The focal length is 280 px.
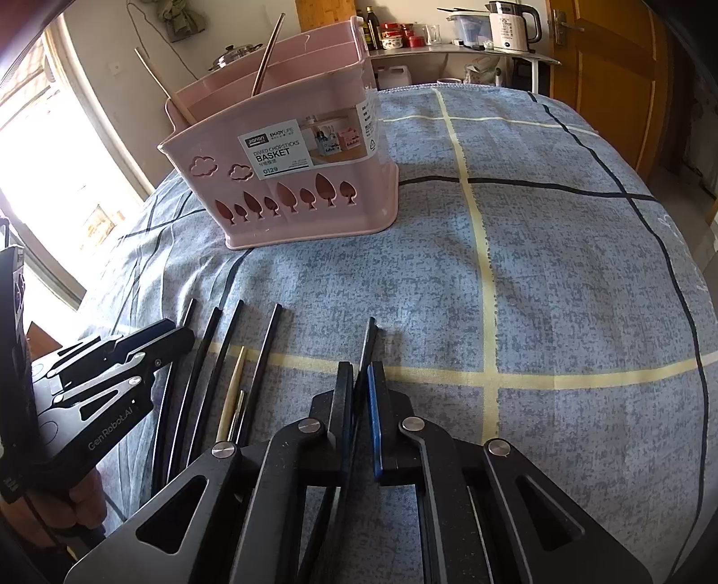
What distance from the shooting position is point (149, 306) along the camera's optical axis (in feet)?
0.667

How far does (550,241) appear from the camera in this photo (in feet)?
0.456

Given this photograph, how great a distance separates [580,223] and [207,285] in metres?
0.280

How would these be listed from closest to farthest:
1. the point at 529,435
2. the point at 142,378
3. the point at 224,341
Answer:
the point at 529,435, the point at 142,378, the point at 224,341

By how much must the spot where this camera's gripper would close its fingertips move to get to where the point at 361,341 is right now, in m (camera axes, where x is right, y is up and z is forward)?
(0.001, 0.017, 0.009)

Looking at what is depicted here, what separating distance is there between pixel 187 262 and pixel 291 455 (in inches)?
8.69

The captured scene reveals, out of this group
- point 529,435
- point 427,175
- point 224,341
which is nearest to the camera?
point 529,435

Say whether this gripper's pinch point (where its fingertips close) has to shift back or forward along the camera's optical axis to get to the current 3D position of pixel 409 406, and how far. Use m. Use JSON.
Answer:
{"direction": "back", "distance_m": 0.038}

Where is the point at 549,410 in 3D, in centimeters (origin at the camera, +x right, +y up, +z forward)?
(8.6, -4.8, 9.4)

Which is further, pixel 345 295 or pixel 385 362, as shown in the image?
pixel 345 295

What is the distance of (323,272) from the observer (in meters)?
0.170

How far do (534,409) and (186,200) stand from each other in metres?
0.420

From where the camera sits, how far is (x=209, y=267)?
0.666 feet

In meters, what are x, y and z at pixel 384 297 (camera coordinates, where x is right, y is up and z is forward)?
(0.015, 0.002, 0.149)

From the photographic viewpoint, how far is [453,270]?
0.146 m

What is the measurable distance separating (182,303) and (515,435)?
0.235m

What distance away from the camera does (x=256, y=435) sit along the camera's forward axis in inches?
4.84

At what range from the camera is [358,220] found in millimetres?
179

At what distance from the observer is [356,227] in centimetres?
18.2

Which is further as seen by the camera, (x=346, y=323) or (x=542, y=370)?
(x=346, y=323)

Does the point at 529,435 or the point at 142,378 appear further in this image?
the point at 142,378

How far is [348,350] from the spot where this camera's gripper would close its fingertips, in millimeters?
16

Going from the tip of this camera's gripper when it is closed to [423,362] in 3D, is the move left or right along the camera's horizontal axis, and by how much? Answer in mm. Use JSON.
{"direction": "right", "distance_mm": 29}

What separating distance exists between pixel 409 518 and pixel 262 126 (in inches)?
7.99

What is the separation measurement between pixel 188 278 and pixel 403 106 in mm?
344

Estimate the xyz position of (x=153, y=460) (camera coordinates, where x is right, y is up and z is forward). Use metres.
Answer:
(-0.131, -0.102, 0.119)

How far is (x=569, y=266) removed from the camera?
12.6cm
